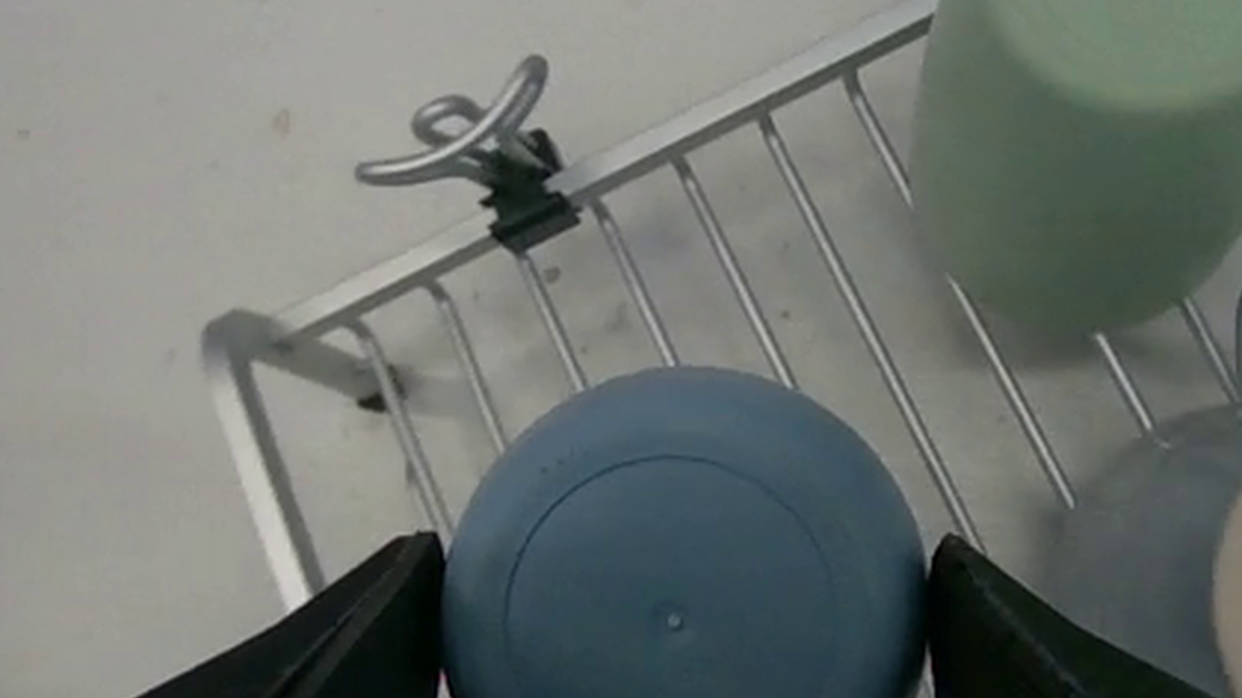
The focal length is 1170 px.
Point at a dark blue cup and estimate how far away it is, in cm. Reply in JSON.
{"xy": [684, 575], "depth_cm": 12.6}
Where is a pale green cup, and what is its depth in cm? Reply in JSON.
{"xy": [1131, 34], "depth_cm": 17.3}
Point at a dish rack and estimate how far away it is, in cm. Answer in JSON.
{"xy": [737, 235], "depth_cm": 34.0}
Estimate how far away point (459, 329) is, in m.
0.310
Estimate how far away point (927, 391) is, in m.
0.323
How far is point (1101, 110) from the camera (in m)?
0.175
